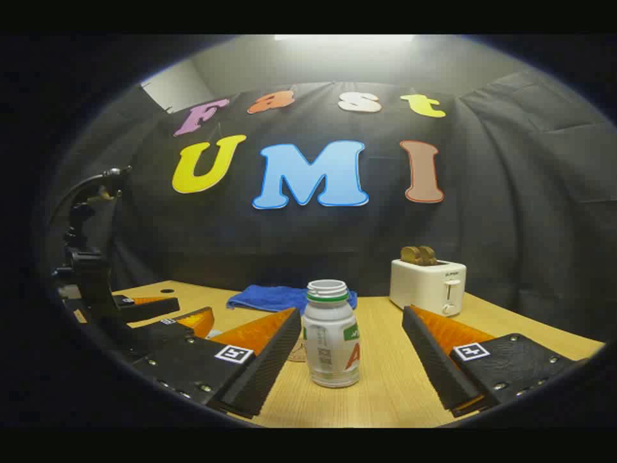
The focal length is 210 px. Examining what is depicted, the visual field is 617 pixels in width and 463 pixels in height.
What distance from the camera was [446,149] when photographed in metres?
0.586

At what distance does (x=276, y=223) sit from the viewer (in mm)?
650

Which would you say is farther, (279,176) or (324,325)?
(279,176)

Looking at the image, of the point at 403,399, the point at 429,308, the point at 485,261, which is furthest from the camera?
the point at 485,261

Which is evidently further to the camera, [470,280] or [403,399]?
[470,280]

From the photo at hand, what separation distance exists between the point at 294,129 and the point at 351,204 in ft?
1.270

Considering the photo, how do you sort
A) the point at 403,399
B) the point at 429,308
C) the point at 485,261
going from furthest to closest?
1. the point at 485,261
2. the point at 429,308
3. the point at 403,399

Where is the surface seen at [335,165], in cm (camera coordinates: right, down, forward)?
(7.7, -23.6, 63.3)

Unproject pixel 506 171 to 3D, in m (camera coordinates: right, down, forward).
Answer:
(0.751, -0.307, 0.528)

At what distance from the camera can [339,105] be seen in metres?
0.673

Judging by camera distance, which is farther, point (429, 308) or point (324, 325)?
point (429, 308)

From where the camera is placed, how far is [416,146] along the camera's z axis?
23.70 inches

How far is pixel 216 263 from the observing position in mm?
683

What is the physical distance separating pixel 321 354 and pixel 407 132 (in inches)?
30.31

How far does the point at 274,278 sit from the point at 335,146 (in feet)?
1.696

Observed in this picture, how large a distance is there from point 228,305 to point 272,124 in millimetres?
709

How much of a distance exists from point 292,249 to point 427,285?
1.312 ft

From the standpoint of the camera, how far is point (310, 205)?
63.5 centimetres

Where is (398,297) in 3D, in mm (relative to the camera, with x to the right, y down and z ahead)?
(218, 181, 460)

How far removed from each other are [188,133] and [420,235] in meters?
1.050

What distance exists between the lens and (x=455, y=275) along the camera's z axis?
0.353 meters

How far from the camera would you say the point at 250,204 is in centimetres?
67.8

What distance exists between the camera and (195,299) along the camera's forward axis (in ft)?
1.744
